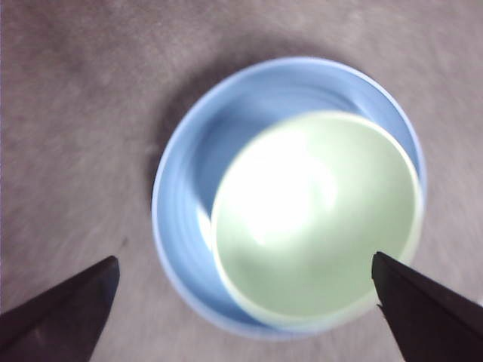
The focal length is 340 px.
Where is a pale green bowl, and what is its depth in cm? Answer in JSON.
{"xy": [321, 192], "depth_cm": 25.7}
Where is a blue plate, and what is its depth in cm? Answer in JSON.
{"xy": [272, 90], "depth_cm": 23.4}
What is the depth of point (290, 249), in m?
0.258
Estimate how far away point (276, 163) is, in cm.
24.1
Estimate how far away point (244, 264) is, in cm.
22.5
